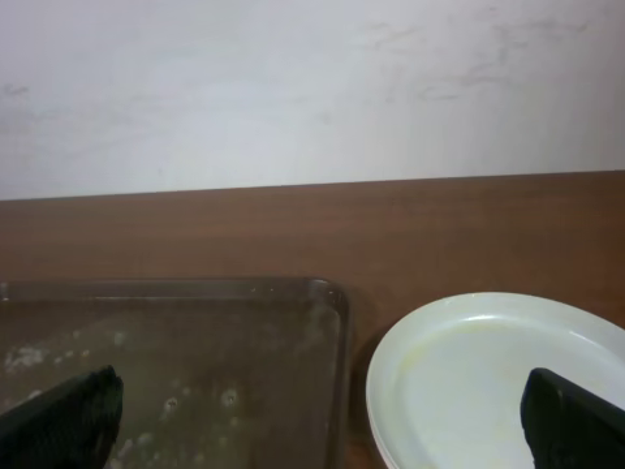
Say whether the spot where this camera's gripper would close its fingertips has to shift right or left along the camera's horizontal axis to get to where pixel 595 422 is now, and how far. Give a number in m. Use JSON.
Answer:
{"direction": "right", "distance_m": 0.046}

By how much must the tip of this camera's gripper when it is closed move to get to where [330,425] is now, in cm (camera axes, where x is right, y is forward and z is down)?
(1.0, 18.1, 9.0)

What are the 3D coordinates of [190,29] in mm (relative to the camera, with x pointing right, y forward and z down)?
(-159, 552, -269)

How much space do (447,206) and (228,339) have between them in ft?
1.061

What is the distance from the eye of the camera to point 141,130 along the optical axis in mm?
633

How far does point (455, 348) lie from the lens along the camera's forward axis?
31.0cm

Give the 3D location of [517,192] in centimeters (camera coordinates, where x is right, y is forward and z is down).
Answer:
(27.0, 54.9, -5.6)

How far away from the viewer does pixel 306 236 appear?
50.3cm

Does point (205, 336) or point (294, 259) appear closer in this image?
point (205, 336)

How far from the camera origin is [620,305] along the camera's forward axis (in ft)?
1.130

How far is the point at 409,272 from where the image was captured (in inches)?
16.42

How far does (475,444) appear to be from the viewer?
0.249 metres

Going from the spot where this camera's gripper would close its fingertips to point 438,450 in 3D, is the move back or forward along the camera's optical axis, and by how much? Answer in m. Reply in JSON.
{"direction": "forward", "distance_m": 0.154}

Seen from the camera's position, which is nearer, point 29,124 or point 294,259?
point 294,259

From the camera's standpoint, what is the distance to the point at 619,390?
26.8 cm

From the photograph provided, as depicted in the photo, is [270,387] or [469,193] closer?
[270,387]

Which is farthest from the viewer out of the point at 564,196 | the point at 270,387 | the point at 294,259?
the point at 564,196

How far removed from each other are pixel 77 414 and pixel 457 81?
0.569 m

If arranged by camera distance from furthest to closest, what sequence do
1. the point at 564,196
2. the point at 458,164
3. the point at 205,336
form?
the point at 458,164
the point at 564,196
the point at 205,336

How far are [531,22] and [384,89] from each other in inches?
7.44

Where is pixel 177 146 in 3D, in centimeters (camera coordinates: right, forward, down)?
(-20.2, 63.7, -13.2)

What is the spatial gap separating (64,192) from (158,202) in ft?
0.617

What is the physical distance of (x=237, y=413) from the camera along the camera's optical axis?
0.954 feet

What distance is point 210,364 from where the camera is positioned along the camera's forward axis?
0.334 meters

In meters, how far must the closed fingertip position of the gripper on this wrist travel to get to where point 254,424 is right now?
0.212

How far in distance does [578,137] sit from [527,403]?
58.7 cm
